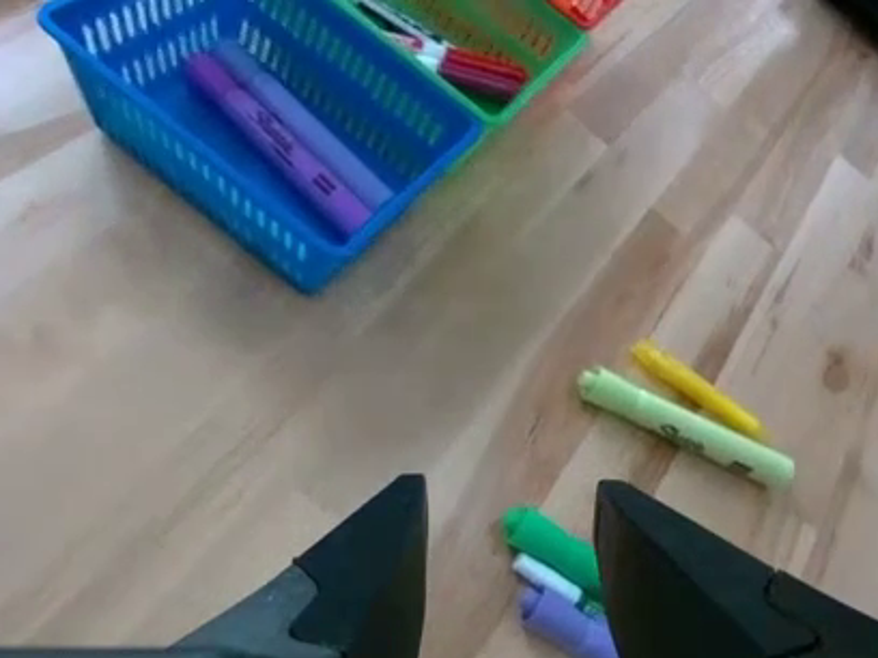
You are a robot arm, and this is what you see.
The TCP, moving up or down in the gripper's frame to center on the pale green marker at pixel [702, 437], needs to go 85 mm down.
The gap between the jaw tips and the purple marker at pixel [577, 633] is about 196 mm.
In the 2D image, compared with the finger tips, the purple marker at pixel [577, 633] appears lower.
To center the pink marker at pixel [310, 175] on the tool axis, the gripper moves 81 mm left and 40 mm up.
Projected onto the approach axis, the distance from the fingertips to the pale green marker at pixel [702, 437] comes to 224 mm.
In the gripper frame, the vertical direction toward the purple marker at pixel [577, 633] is down.
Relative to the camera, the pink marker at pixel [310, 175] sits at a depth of 325 mm.
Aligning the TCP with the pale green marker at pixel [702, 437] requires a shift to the right.
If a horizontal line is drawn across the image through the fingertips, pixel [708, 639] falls below it.
